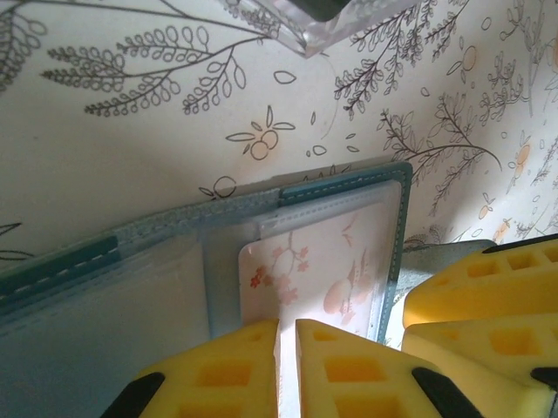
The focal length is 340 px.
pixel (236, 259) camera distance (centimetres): 8.8
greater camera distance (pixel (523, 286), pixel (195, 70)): pixel (523, 286)
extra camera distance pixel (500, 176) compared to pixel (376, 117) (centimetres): 7.4
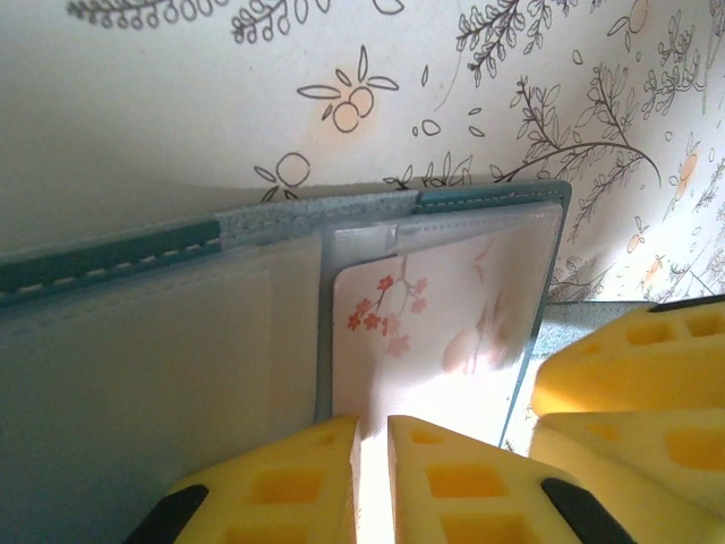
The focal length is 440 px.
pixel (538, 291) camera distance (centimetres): 13.1
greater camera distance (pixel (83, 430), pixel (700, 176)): pixel (700, 176)
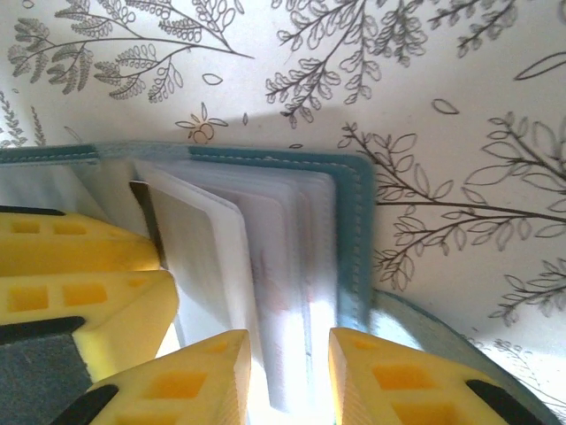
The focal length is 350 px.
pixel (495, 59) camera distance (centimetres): 6.6
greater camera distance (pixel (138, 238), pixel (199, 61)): pixel (138, 238)
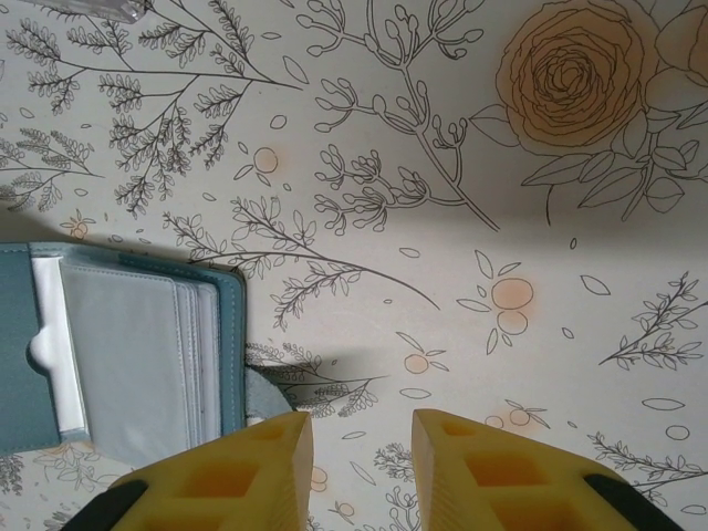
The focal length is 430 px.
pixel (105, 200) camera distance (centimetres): 17.4
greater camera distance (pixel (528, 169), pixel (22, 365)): pixel (22, 365)
